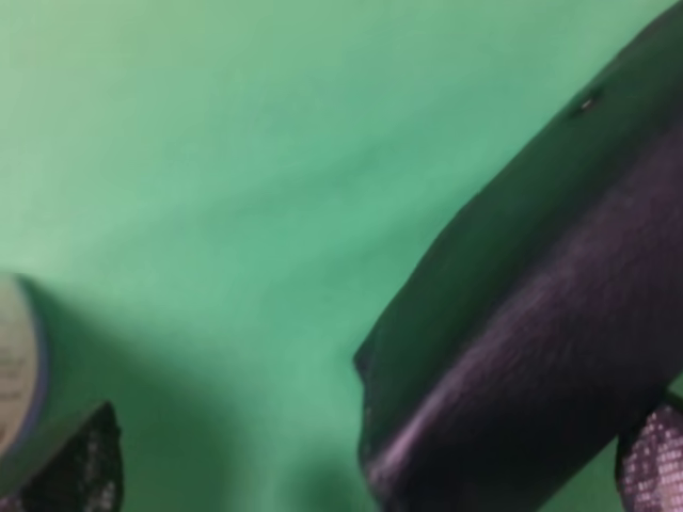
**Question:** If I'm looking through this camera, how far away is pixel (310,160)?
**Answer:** 0.17 m from the camera.

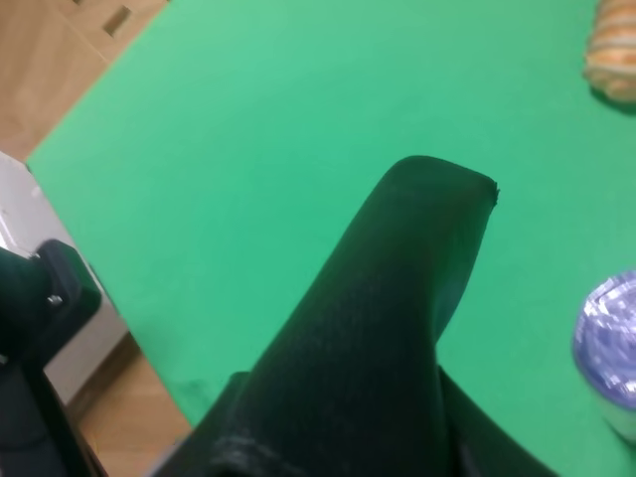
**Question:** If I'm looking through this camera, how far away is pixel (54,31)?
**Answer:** 2.33 m from the camera.

